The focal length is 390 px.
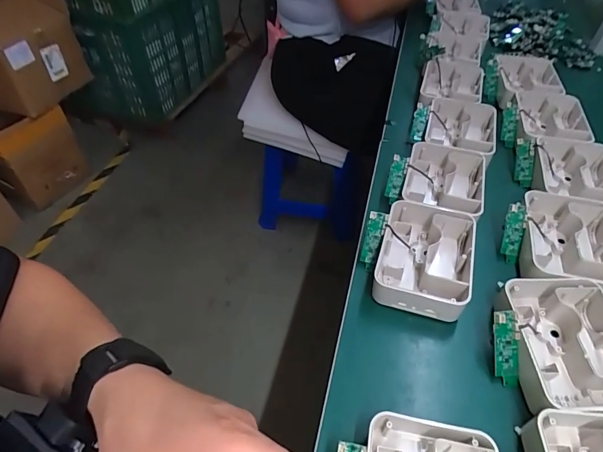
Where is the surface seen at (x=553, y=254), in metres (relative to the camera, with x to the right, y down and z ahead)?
(0.302, 0.034, 0.443)

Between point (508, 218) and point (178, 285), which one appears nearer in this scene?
point (508, 218)

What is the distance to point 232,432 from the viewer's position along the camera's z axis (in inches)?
8.82

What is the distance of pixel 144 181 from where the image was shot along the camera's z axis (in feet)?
5.410

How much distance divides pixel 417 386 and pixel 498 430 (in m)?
0.076

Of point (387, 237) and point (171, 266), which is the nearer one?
point (387, 237)

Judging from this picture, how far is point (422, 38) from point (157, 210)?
1.195 m

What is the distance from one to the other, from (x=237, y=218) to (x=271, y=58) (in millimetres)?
596

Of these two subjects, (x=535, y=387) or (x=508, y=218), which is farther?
(x=508, y=218)

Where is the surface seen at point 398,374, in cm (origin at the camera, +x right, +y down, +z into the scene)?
(9.5, 14.4, 36.8)

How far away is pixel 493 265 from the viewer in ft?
1.472

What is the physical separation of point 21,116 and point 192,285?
30.28 inches

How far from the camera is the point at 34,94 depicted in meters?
1.272

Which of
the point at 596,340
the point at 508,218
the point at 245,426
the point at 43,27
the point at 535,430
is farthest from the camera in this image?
the point at 43,27

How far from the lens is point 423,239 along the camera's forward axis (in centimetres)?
46.6

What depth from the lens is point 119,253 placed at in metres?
1.407

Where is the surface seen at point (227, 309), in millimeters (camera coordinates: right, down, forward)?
(-247, 284, 1323)

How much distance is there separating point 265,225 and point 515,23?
954 mm

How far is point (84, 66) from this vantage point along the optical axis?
1.371 metres

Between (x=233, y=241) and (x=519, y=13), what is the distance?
42.88 inches

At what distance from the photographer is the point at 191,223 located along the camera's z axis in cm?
152.9

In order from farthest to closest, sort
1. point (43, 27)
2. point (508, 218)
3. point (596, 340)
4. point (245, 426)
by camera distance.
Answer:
point (43, 27) → point (508, 218) → point (596, 340) → point (245, 426)

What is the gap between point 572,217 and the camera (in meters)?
0.443
